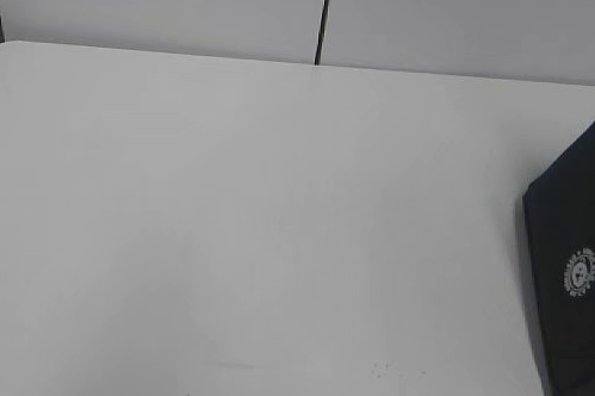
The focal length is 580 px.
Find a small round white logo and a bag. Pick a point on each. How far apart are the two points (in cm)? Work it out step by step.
Small round white logo: pixel (581, 268), depth ≈ 37.0 cm
Bag: pixel (578, 204), depth ≈ 39.5 cm
Difference in the image plane ≈ 4.0 cm
Depth difference = 39.5 - 37.0 = 2.5 cm
Total distance = √(difference in the image plane² + depth difference²) = √(4.0² + 2.5²) = 4.7 cm
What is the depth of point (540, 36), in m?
0.589
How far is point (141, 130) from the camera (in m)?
0.499
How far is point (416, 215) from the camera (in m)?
0.456
